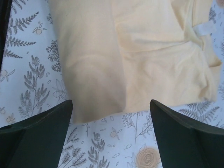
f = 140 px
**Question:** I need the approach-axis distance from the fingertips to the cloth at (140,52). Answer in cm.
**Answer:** about 9.4 centimetres

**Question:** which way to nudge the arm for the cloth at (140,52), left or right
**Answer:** right

